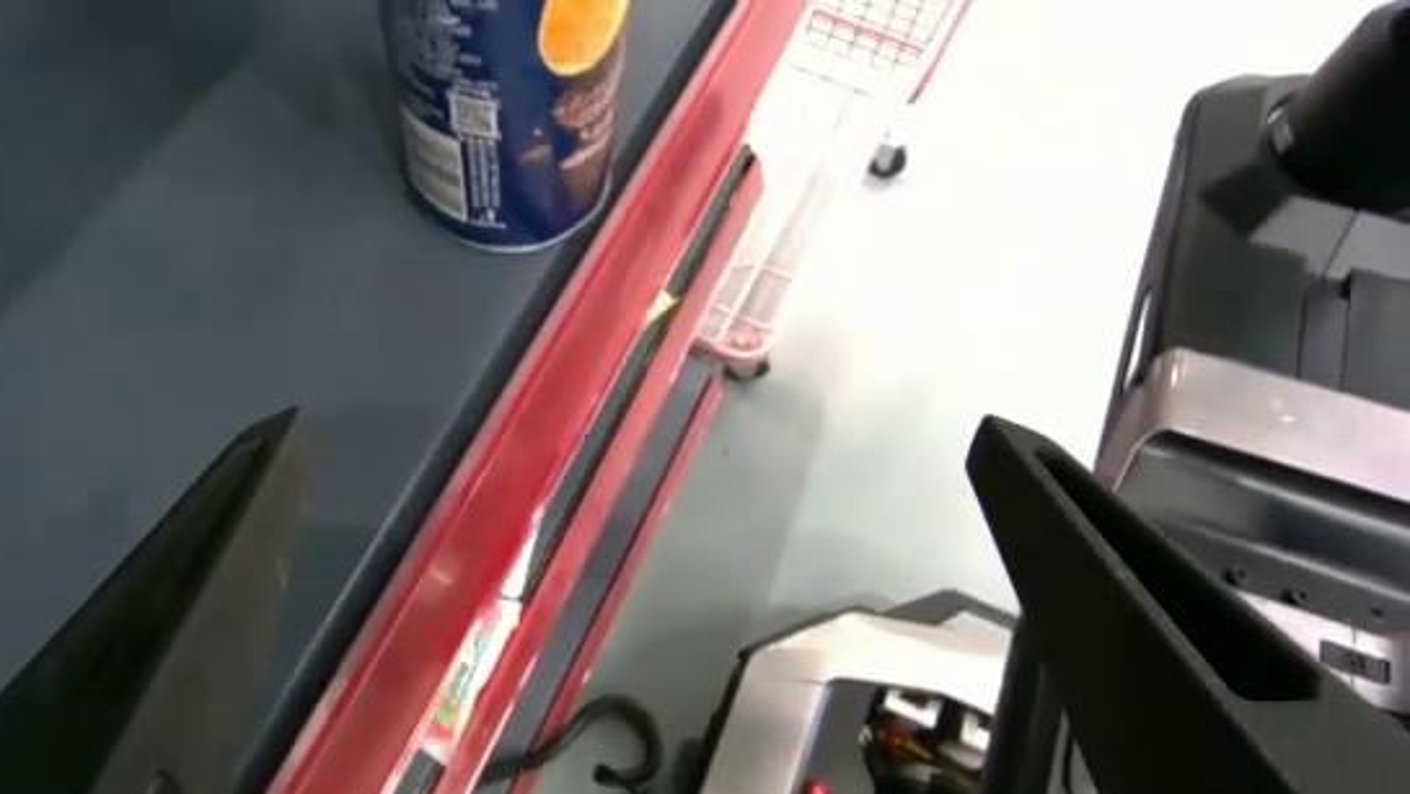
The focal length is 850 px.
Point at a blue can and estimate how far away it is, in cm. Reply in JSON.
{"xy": [508, 65], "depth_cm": 21.3}
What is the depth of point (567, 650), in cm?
104.2
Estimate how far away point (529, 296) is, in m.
0.270
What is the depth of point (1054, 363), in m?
1.389
